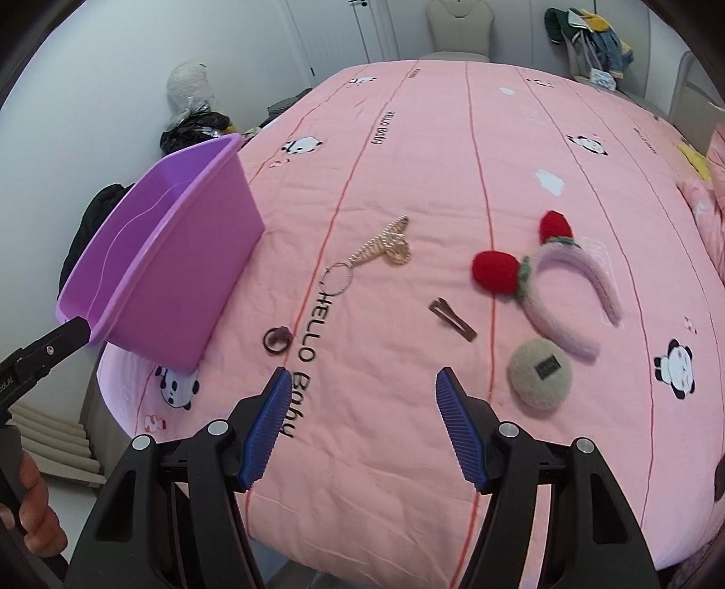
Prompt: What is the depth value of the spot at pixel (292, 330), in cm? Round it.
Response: 36 cm.

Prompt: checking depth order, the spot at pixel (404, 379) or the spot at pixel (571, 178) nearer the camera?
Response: The spot at pixel (404, 379).

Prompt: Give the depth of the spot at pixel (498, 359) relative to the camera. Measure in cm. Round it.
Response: 29 cm.

